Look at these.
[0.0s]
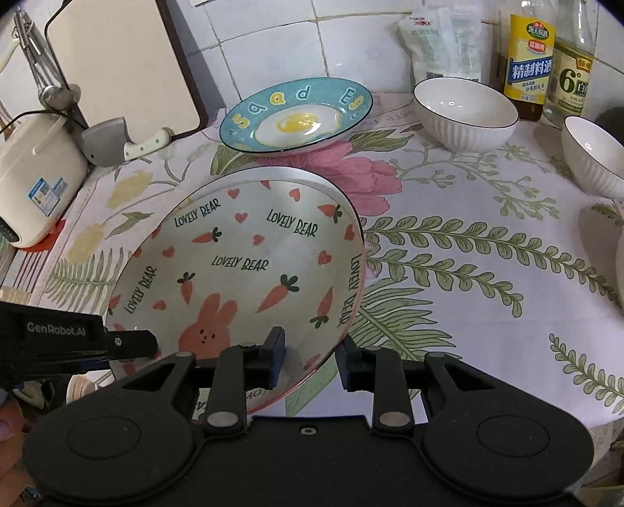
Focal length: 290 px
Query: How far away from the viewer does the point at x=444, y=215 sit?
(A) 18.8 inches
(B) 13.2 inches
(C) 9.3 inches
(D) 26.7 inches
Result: (C) 9.3 inches
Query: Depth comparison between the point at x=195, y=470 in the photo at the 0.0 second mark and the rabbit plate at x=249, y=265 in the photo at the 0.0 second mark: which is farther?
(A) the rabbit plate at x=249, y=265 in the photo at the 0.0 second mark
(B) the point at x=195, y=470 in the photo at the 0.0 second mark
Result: (A) the rabbit plate at x=249, y=265 in the photo at the 0.0 second mark
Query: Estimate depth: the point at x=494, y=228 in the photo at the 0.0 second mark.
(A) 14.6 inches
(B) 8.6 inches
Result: (B) 8.6 inches
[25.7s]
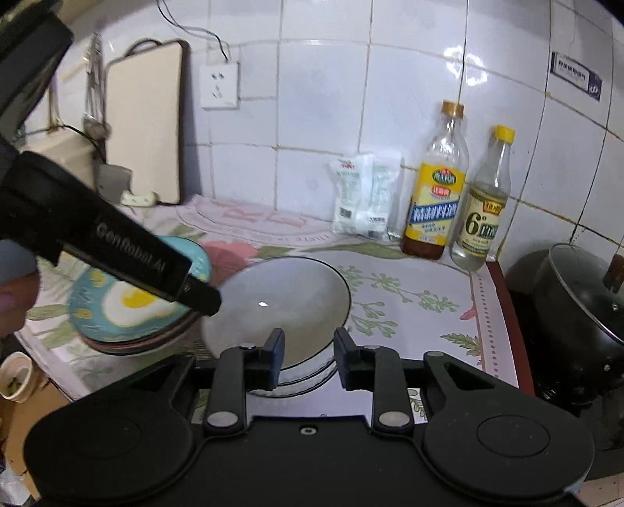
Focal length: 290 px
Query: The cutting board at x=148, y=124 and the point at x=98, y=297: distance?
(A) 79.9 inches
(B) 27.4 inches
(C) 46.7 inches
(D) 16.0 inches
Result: (D) 16.0 inches
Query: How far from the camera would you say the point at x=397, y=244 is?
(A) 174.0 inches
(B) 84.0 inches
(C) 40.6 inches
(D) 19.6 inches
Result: (D) 19.6 inches
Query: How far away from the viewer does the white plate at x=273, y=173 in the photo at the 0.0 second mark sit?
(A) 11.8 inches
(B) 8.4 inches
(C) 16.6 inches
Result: (B) 8.4 inches
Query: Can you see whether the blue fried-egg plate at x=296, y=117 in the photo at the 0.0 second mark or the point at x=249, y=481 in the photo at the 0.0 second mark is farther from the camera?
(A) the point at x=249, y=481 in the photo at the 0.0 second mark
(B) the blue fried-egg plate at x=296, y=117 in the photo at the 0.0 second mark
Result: (B) the blue fried-egg plate at x=296, y=117 in the photo at the 0.0 second mark
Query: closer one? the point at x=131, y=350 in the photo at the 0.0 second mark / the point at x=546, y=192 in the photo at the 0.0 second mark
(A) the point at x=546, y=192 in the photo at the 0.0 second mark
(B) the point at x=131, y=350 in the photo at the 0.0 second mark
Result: (B) the point at x=131, y=350 in the photo at the 0.0 second mark
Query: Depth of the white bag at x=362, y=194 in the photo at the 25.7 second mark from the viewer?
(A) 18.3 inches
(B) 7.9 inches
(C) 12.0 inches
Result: (A) 18.3 inches
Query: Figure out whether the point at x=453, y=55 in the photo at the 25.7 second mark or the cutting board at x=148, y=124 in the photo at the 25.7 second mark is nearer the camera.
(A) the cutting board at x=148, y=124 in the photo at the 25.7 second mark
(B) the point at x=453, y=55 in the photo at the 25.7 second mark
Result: (B) the point at x=453, y=55 in the photo at the 25.7 second mark
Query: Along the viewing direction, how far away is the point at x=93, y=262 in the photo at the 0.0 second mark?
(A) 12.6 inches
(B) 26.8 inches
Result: (A) 12.6 inches
